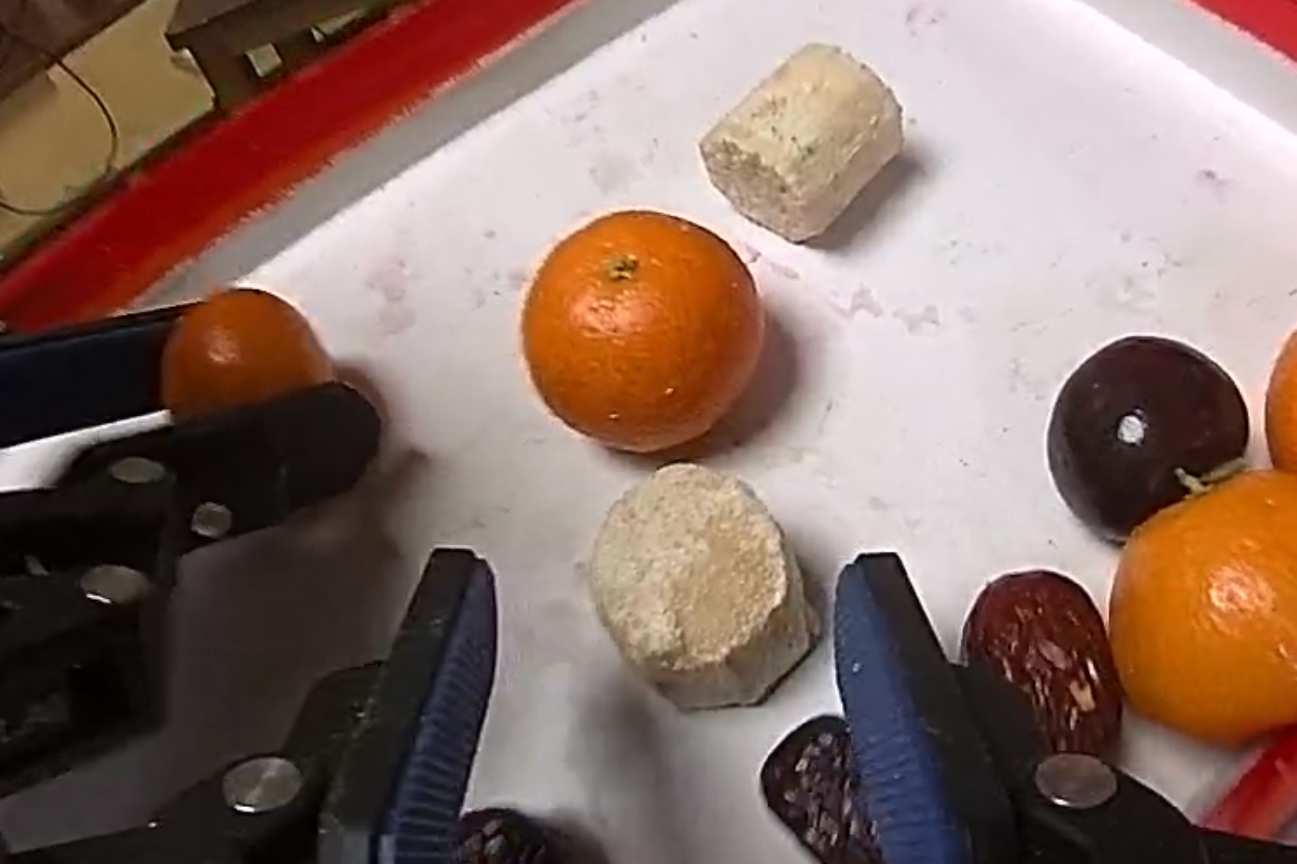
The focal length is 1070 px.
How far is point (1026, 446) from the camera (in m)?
0.16
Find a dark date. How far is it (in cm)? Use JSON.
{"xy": [817, 800], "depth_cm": 12.2}
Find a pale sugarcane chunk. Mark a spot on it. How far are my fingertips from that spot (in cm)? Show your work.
Where the fingertips would meet: at (668, 600), depth ≈ 12.9 cm
Pale sugarcane chunk: at (806, 140), depth ≈ 17.6 cm
Forward = object depth - fingertip depth = 17.6 - 12.9 = 4.7 cm
Right of the fingertips ≈ 2.3 cm
Down from the fingertips ≈ -6.4 cm
Distance = sqrt(forward^2 + right^2 + down^2) = sqrt(4.7^2 + 2.3^2 + (-6.4)^2) = 8.3 cm
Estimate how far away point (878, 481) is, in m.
0.16
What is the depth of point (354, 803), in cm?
7.3
